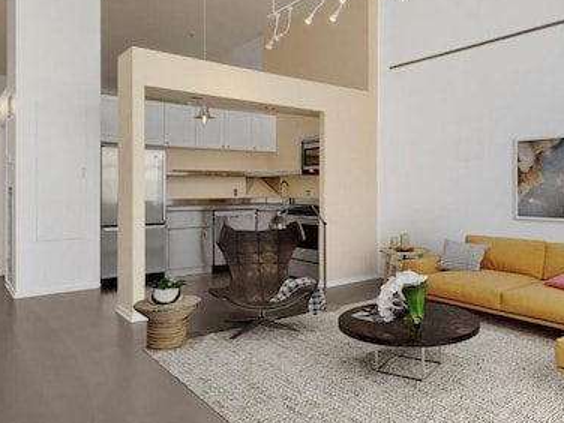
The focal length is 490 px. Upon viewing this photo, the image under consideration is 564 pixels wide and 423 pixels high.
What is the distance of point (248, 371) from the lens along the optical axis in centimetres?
338

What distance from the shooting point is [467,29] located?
529 centimetres

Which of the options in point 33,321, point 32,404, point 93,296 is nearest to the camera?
point 32,404

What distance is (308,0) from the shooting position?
7.11m

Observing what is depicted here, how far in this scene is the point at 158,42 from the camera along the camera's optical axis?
31.0 ft

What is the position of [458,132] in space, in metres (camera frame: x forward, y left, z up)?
(5.45, -2.03, 0.91)

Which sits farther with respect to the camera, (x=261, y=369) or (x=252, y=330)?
(x=252, y=330)

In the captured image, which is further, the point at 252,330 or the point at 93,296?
the point at 93,296

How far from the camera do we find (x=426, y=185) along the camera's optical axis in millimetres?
5863

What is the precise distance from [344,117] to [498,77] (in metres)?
1.97

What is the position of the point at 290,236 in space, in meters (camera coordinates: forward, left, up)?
(4.48, -0.09, -0.22)

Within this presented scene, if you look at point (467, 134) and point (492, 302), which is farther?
point (467, 134)

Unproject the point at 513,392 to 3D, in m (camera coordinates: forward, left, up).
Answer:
(2.82, -1.39, -1.09)

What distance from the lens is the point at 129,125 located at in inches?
188

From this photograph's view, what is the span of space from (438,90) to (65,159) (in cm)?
436

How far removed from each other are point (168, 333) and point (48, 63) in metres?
3.65

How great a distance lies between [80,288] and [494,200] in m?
4.78

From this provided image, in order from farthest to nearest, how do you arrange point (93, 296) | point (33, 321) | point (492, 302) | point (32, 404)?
point (93, 296)
point (33, 321)
point (492, 302)
point (32, 404)

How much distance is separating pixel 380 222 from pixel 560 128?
2.68 metres

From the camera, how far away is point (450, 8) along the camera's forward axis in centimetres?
548

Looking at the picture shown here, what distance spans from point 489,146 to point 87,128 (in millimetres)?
4574

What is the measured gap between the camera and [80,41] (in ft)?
19.8

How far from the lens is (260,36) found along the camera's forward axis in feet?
28.6
